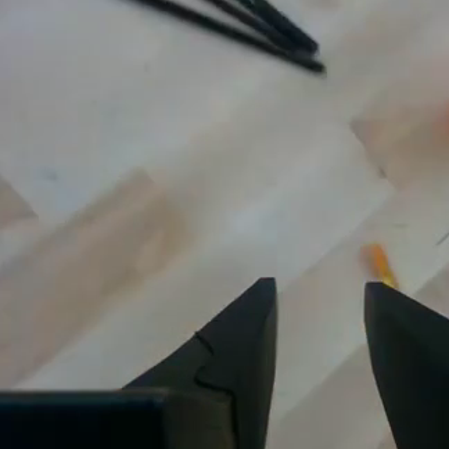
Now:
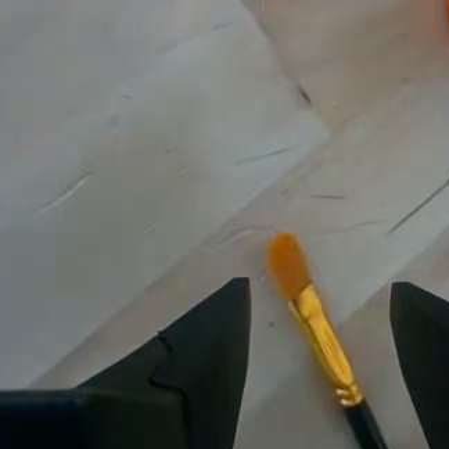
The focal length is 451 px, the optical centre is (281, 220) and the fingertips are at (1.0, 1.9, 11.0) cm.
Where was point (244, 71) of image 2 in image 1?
[350, 160]
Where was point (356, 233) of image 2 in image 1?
[416, 245]
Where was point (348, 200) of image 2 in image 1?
[409, 227]
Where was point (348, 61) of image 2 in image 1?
[404, 153]
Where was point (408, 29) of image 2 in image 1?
[436, 135]
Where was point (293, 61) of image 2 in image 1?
[375, 154]
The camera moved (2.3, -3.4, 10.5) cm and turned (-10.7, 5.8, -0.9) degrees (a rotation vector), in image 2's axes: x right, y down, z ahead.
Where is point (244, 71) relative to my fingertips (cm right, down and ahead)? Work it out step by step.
In image 1: (350, 160)
Lens distortion: small
With the camera's turn undone = (350, 160) rotated by (10.7, -5.8, 0.9) degrees = (307, 73)
Shift in x = 307 - 244 = 63 px
Pixels from centre = 307 - 281 = 26 px
Depth = (focal length * move right - pixels from centre * move ahead) / shift = (451 * 2.3 - 26 * 10.5) / 63 = (1037.3 - 273) / 63 = 764.3 / 63 = 12.1 cm
Right of the camera = (x - centre x) * depth / focal length = (244 - 281) * 12.1 / 451 = -1.0 cm
Down from the camera = (y - centre y) * depth / focal length = (71 - 220) * 12.1 / 451 = -4.0 cm
Offset = (right, down, depth) - fingertips = (-1.0, -4.0, 12.1) - (1.0, 1.9, 11.0) = (-2.0, -5.9, 1.1) cm
Between the fingers? no
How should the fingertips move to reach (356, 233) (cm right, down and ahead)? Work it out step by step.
In image 1: (416, 245)
Lens distortion: small
With the camera's turn undone = (416, 245) rotated by (10.7, -5.8, 0.9) degrees = (368, 162)
Shift in y = 162 - 233 = -71 px
Pixels from centre = 162 - 220 = -58 px
Depth = (focal length * move down - pixels from centre * move ahead) / shift = (451 * (-3.4) - (-58) * 10.5) / (-71) = (-1533.4 - (-609)) / (-71) = -924.4 / (-71) = 13.0 cm
Right of the camera = (x - centre x) * depth / focal length = (356 - 281) * 13.0 / 451 = 2.2 cm
Down from the camera = (y - centre y) * depth / focal length = (233 - 220) * 13.0 / 451 = 0.4 cm
Offset = (right, down, depth) - fingertips = (2.2, 0.4, 13.0) - (1.0, 1.9, 11.0) = (1.2, -1.5, 2.0) cm
Between the fingers? no
